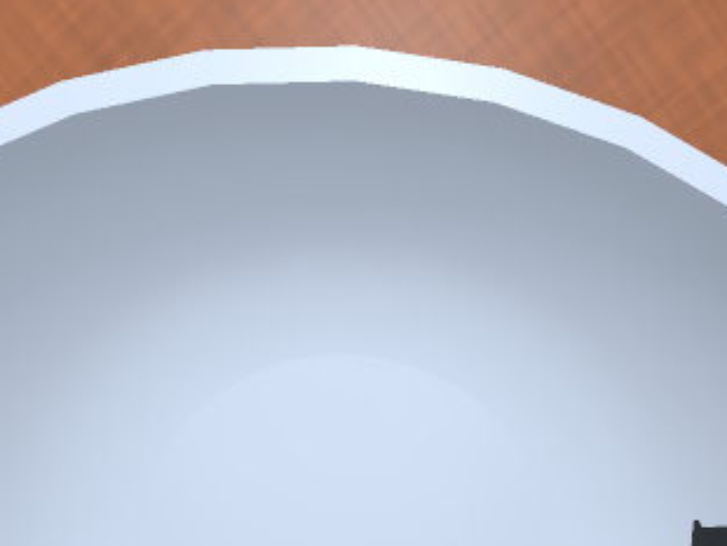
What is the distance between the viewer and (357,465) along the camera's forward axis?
0.152 m

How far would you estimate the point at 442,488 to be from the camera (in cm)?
15.2

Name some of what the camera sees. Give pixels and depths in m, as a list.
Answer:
- bowl (310,502): 0.154 m

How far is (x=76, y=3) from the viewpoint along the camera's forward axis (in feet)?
0.457

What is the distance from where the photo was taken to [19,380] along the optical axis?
0.456ft

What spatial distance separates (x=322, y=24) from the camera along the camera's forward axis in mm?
139

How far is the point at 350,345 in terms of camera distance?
146 mm

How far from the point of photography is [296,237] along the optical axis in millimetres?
135

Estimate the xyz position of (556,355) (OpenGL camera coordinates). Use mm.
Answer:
(27, -12, -142)

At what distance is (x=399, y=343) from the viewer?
14.6 centimetres

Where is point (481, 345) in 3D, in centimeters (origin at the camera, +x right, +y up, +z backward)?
(1.7, -1.1, -14.5)
